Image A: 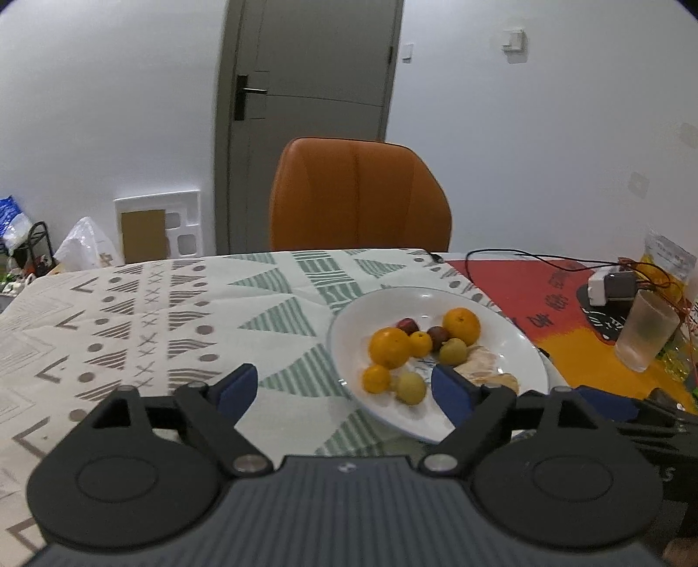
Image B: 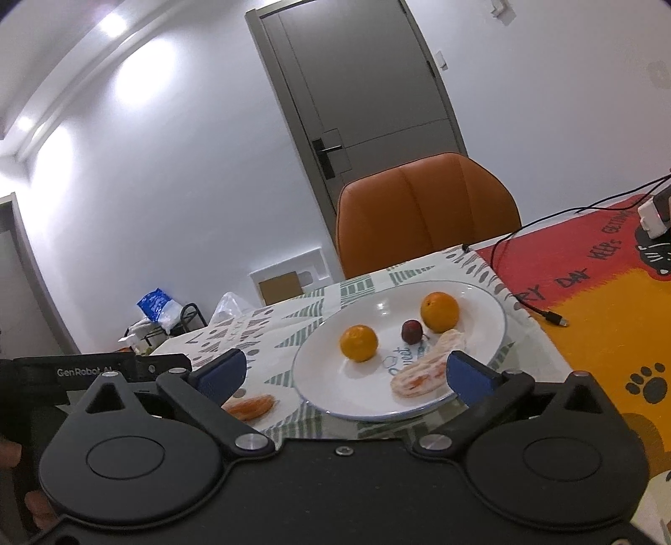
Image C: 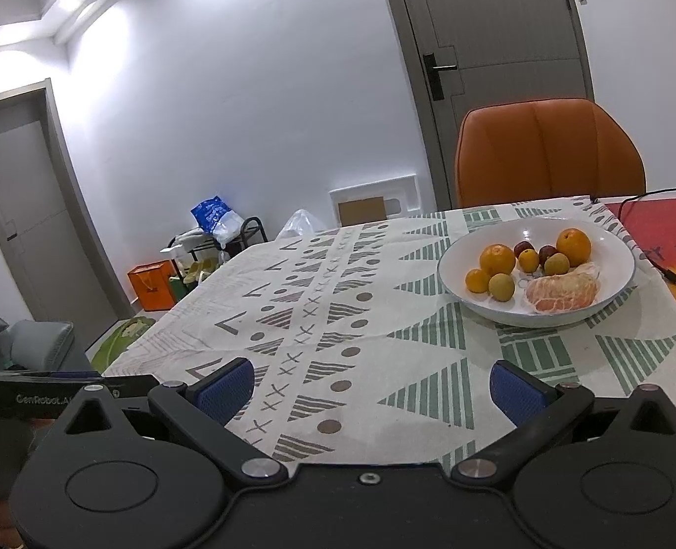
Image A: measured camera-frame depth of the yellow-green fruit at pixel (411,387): 0.25 metres.
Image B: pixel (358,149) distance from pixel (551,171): 1.02 metres.
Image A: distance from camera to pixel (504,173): 0.95 metres.
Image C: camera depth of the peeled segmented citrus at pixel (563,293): 0.28 metres.
